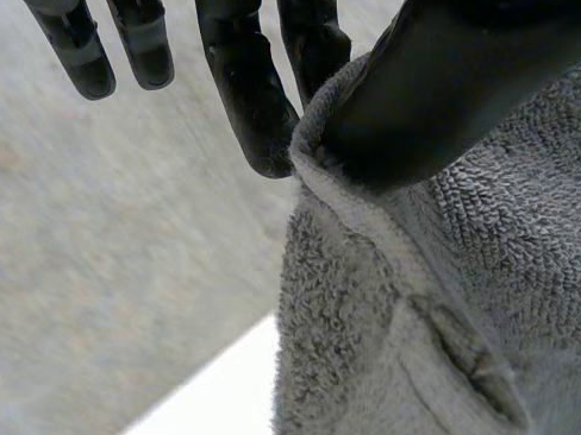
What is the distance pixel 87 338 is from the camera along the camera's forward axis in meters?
0.654

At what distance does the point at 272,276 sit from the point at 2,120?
0.451 meters

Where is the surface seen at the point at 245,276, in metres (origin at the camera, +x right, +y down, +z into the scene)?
(-0.073, 0.096, 0.763)

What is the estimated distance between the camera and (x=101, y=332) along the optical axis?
2.174ft

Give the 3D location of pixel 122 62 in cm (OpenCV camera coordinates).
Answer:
(-24.9, -23.0, 68.8)

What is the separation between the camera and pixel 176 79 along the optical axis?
72.5 centimetres

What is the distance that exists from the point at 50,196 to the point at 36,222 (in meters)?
0.040

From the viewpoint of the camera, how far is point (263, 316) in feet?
2.535

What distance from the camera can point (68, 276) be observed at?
2.120 feet

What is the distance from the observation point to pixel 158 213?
70.5 cm

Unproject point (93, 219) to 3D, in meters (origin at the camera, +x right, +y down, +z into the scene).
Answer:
(-0.280, 0.003, 0.664)

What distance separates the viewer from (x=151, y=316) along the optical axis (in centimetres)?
69.4

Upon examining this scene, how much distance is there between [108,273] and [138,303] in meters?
0.061

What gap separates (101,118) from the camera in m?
0.673

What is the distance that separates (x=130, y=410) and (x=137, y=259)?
0.219 m

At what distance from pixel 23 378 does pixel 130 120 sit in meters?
0.385

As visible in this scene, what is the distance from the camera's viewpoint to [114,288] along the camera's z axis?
2.208 feet

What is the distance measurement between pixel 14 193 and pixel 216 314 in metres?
0.334
